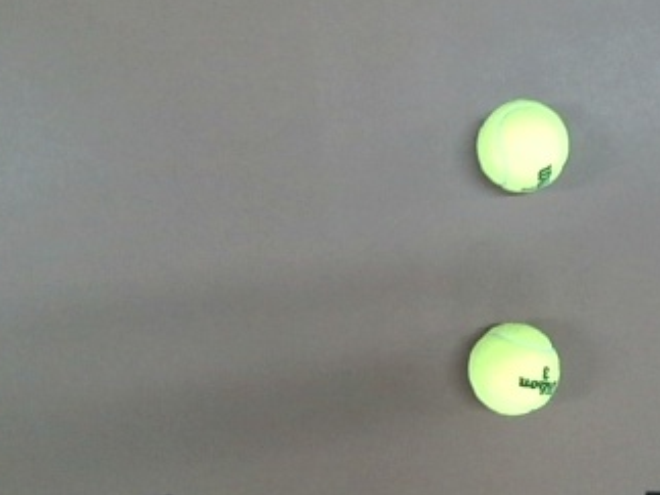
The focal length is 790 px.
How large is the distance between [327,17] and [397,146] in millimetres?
113

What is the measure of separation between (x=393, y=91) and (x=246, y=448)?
1.022ft

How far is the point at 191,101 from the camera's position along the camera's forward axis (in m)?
0.644

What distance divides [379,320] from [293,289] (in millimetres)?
73

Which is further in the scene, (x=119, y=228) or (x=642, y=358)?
(x=119, y=228)

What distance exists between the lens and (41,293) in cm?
68.4

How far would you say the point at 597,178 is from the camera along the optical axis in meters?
0.592

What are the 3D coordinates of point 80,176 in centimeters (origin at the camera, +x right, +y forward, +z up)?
(-19.4, 66.8, 5.7)

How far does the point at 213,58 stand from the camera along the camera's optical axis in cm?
63.7

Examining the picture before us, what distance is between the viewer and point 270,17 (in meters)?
0.625

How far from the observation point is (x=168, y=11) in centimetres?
64.0

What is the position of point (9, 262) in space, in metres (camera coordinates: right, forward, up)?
(-0.253, 0.686, -0.011)

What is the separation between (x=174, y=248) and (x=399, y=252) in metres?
0.180

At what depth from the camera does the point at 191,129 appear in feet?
2.122

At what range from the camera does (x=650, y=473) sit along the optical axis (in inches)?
23.95

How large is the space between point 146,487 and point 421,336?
0.260 m

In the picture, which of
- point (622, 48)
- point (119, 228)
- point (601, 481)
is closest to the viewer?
point (622, 48)

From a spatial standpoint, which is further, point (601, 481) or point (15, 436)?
point (15, 436)

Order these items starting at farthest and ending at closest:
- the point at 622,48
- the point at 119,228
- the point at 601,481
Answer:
the point at 119,228 > the point at 601,481 > the point at 622,48

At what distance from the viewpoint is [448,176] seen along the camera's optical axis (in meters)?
0.613

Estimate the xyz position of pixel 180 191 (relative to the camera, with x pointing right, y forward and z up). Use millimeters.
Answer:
(-115, 654, 45)

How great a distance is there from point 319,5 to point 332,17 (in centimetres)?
1.3

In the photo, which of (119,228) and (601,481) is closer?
(601,481)
